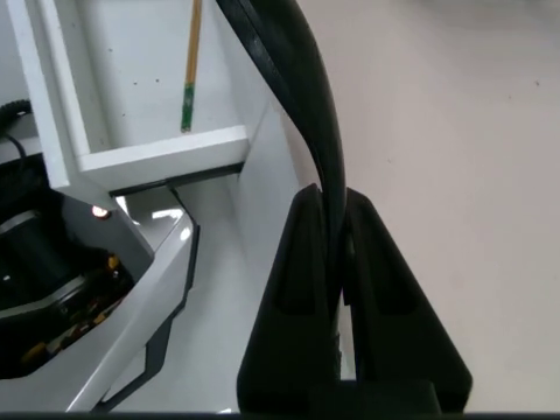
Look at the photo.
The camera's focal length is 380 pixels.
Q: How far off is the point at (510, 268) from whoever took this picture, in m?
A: The depth is 0.204 meters.
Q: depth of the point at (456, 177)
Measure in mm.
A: About 202 millimeters from the camera.
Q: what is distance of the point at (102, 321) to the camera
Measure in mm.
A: I'd estimate 690 millimeters.
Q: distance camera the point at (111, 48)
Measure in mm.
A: Estimated at 591 millimeters.
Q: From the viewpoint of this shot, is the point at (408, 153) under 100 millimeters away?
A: No
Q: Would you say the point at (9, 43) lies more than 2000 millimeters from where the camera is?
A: No
